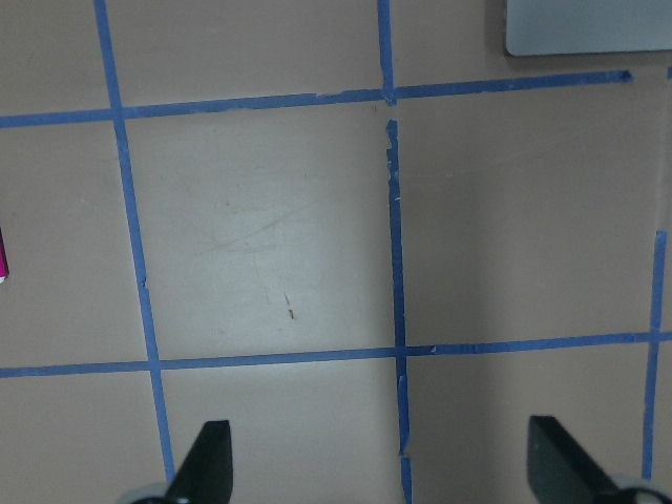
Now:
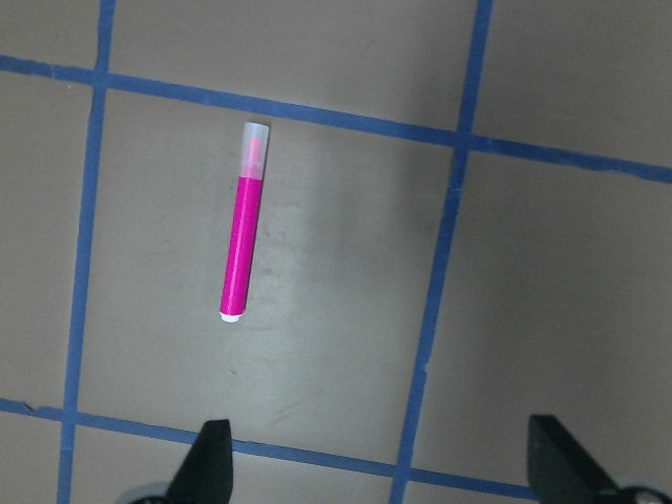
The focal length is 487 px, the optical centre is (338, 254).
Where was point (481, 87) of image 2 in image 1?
[117, 72]
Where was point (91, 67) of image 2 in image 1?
out of view
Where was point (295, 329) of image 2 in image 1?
[49, 279]
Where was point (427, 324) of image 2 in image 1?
[139, 254]
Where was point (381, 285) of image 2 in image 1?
[97, 233]
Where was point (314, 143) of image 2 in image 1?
[16, 142]
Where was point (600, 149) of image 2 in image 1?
[217, 95]
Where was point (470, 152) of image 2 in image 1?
[126, 121]
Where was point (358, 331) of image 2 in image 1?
[93, 270]
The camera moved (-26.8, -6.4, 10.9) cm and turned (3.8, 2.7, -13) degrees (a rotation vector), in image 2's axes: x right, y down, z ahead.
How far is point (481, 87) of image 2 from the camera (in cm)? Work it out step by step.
Same point in image 1: (117, 72)
Lens distortion: small
Corrected for the turn = (117, 72) rotated by (-3.8, -2.7, 13) degrees = (138, 58)
Parallax in x = 138 − 481 = -343 px
Pixels from centre = 138 − 338 = -200 px
Depth = (focal length × move right − pixels from centre × move ahead) ÷ parallax = (487 × (-26.8) − (-200) × 10.9) ÷ (-343) = (-13051.6 − (-2180)) ÷ (-343) = -10871.6 ÷ (-343) = 31.7 cm
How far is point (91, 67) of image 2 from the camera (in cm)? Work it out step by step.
Same point in image 1: out of view, so can't triangulate
Depth ≈ 31.8 cm
